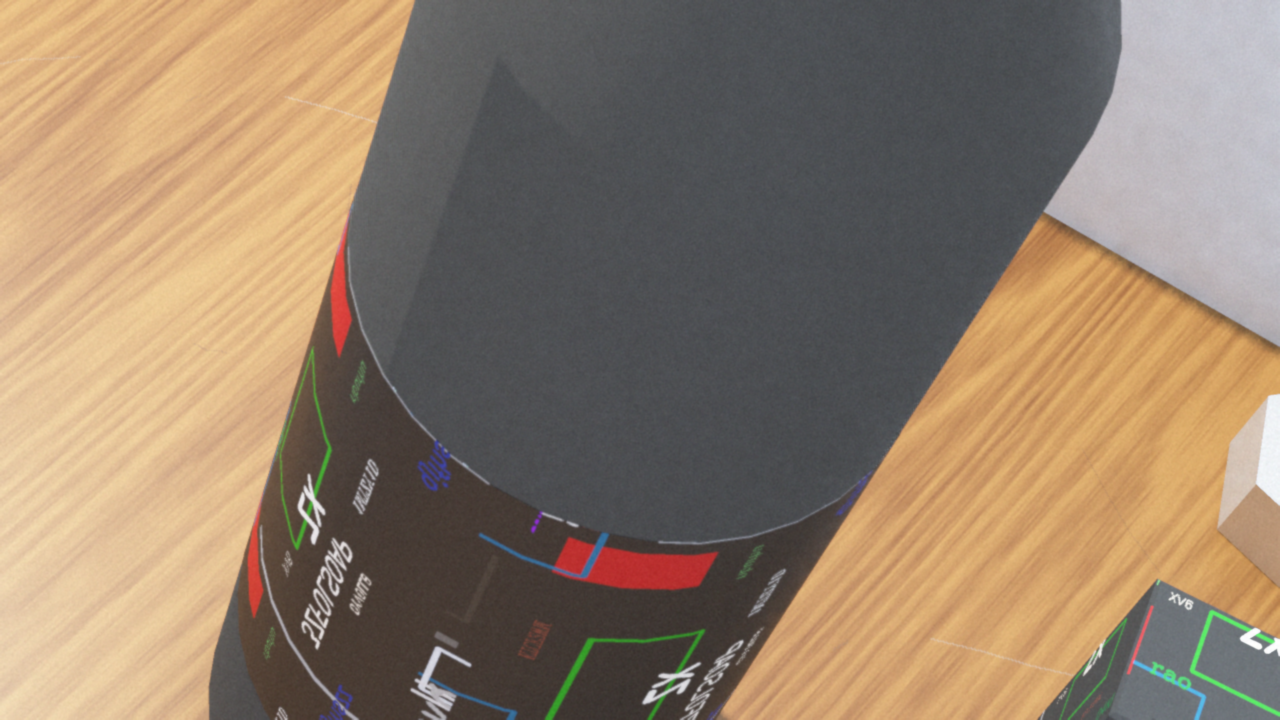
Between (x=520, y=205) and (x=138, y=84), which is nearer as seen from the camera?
(x=520, y=205)

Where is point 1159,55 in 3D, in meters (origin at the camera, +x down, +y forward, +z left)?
(-0.062, 0.633, -0.106)

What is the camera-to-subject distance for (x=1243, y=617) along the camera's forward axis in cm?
64.2

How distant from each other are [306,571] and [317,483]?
2.2cm

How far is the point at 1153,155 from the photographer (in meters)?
0.655

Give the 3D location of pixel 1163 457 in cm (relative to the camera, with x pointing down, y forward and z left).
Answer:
(2.1, 65.7, -11.1)

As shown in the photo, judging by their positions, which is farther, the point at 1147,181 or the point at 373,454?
the point at 1147,181

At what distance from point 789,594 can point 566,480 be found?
0.068m

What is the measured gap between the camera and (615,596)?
1.474ft

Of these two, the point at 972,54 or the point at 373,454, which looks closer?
the point at 972,54

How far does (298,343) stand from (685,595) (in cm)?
18.7

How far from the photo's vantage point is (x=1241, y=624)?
542 millimetres

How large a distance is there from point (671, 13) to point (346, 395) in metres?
0.114

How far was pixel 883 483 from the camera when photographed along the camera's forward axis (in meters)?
0.637

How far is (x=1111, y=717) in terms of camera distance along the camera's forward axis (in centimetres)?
52.7

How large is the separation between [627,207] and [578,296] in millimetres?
21

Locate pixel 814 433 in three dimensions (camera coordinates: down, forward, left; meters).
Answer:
(0.010, 0.415, -0.023)

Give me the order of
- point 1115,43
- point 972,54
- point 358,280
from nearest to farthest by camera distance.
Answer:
point 972,54, point 1115,43, point 358,280

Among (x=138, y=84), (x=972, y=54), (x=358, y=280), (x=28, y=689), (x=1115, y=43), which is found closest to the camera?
(x=972, y=54)

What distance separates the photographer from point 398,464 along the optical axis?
17.58 inches

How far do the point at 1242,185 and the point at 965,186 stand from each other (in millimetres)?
289

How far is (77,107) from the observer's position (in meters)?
0.635

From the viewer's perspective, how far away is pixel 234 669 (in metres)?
0.547
